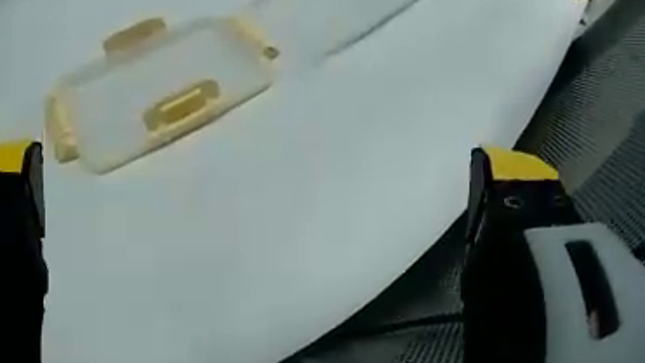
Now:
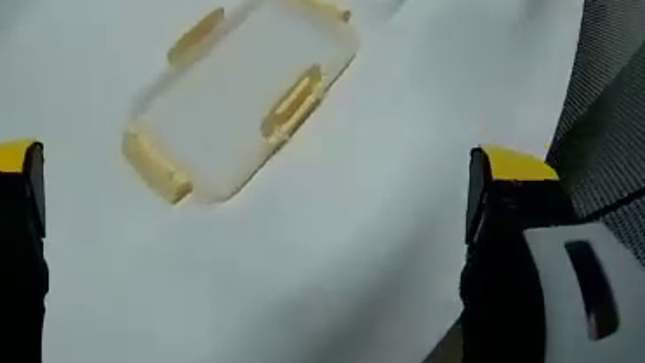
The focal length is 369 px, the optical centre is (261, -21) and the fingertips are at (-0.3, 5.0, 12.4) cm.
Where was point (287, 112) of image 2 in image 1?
[174, 113]
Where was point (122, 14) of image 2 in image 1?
[93, 9]
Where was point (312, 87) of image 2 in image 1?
[204, 100]
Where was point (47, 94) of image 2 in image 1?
[11, 57]
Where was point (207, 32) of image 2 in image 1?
[144, 36]
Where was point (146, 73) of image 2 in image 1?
[88, 58]
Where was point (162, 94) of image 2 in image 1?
[98, 79]
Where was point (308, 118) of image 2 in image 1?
[202, 128]
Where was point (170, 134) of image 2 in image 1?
[86, 110]
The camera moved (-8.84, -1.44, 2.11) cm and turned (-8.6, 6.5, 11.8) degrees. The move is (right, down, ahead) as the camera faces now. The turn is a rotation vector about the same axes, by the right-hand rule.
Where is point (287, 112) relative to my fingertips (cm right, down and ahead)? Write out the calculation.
Match in image 1: (174, 113)
Lens distortion: small
Corrected for the turn = (174, 113) rotated by (8.6, -6.5, -11.8) degrees = (157, 75)
Disparity in x = 157 − 287 = -130 px
Pixels from centre = 157 − 261 = -104 px
Depth = (focal length × move right − pixels from centre × move ahead) / disparity = (369 × (-8.84) − (-104) × 2.11) / (-130) = (-3261.96 − (-219.44)) / (-130) = -3042.52 / (-130) = 23.4 cm
Right of the camera ≈ 1.8 cm
Down from the camera ≈ 8.8 cm
Offset = (right, down, depth) − fingertips = (1.8, 8.8, 23.4) − (-0.3, 5.0, 12.4) = (2.1, 3.8, 11.0) cm
Between the fingers? no
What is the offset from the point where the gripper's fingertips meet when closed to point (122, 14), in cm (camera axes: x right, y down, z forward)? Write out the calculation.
Match in image 1: (93, 9)
Lens distortion: too large to triangulate
Depth ≈ 34.4 cm
Right of the camera ≈ -13.6 cm
Down from the camera ≈ 3.4 cm
Offset = (right, down, depth) − fingertips = (-13.6, 3.4, 34.4) − (-0.3, 5.0, 12.4) = (-13.3, -1.6, 22.0) cm
Between the fingers? no
